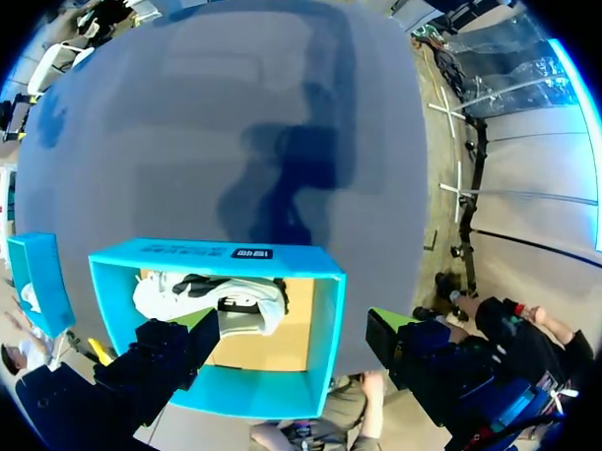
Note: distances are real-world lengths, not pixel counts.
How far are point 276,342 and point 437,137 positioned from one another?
162.1cm

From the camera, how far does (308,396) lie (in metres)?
0.311

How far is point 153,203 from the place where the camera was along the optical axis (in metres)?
0.321

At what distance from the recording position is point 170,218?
0.329 meters

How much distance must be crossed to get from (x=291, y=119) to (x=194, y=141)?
178mm

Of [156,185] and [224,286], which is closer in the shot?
[224,286]

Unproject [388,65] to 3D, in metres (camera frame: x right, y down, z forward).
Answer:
(0.203, -0.367, 0.340)

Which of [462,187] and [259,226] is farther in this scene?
[462,187]

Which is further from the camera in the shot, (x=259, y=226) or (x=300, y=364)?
(x=300, y=364)

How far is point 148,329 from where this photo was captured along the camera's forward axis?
62mm

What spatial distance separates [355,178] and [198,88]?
35.2cm

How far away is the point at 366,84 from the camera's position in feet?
1.117

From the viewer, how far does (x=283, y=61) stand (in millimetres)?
317

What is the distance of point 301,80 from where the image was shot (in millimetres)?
327

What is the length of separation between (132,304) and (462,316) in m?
2.197

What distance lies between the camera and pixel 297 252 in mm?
305

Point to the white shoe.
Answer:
[223, 298]

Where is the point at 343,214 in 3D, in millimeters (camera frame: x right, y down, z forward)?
(75, -20, 364)
